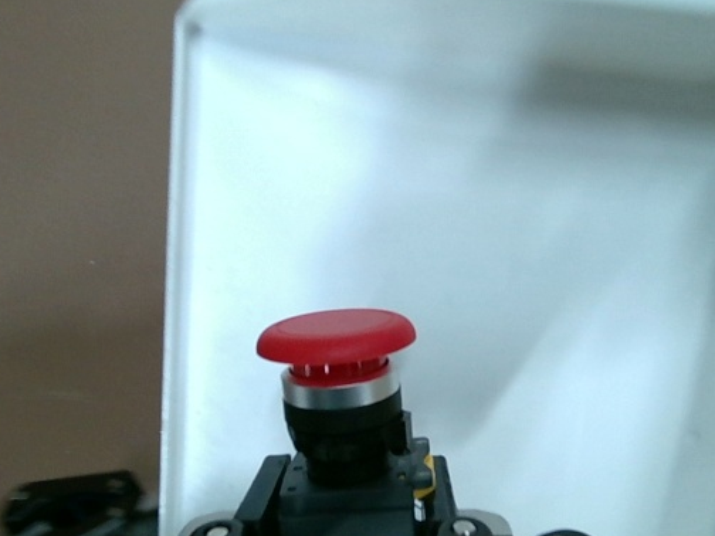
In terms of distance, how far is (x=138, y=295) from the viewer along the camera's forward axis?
0.348 metres

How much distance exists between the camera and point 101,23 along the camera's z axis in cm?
32.6

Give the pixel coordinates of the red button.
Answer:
[335, 341]

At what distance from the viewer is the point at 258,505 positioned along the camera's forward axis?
13.1cm

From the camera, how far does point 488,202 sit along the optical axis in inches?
8.88

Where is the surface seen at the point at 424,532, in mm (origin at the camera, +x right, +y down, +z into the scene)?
(16, 63, 127)

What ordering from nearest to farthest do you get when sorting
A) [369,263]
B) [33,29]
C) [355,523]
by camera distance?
[355,523] < [369,263] < [33,29]

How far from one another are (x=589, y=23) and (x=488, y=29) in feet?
0.113

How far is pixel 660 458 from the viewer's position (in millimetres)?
246

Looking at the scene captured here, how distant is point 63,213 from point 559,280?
0.947 feet

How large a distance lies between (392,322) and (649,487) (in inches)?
7.43

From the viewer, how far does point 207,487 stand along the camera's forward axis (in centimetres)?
21.1

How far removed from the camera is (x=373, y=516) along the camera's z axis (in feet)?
0.417

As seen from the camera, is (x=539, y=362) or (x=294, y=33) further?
(x=539, y=362)

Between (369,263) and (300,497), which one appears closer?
(300,497)

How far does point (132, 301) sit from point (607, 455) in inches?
11.21

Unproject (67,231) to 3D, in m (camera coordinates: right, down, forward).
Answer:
(-0.176, -0.022, 0.343)

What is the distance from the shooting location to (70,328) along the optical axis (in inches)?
13.97
